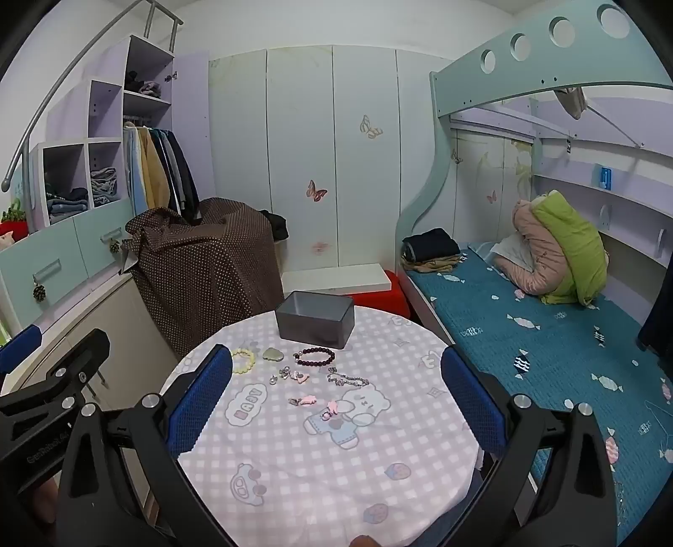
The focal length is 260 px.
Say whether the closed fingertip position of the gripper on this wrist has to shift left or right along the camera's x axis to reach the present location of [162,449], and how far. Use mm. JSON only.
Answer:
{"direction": "left", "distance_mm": 46}

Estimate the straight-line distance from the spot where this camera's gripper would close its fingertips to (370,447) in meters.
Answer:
0.26

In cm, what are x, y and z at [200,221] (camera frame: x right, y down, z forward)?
(-77.1, -29.9, 130.7)

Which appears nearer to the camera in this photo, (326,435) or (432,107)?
(326,435)

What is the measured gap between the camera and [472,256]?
157.2 cm

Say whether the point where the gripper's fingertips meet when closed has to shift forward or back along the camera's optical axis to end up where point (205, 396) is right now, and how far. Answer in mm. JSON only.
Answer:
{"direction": "back", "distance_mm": 48}

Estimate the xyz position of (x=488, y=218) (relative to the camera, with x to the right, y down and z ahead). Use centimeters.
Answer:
(108.6, -39.7, 159.1)

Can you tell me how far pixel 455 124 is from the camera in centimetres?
131.3

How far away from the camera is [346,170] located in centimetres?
145.2

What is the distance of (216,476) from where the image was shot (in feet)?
0.79

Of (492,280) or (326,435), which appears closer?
(326,435)

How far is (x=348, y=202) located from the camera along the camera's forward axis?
1532 millimetres

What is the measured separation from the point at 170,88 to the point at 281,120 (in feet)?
2.54

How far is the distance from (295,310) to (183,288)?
591 millimetres

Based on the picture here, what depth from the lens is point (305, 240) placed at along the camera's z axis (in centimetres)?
161.0

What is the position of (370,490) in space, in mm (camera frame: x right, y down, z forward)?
(41, 261, 231)

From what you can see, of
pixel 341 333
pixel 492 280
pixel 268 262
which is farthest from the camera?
pixel 492 280

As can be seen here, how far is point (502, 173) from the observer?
146.4 centimetres

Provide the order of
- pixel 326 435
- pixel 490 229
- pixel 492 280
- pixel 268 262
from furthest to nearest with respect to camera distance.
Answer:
pixel 490 229 → pixel 492 280 → pixel 268 262 → pixel 326 435

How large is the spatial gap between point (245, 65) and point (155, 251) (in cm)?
121.9

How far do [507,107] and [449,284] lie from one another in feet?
4.48

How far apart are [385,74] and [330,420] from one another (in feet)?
5.55

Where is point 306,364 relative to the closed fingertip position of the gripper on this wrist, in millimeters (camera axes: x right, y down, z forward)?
(-57, 130, 326)

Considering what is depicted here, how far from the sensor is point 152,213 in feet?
3.06

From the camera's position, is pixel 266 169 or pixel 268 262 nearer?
pixel 268 262

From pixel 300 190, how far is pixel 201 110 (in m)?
0.81

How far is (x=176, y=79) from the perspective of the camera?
1.01 meters
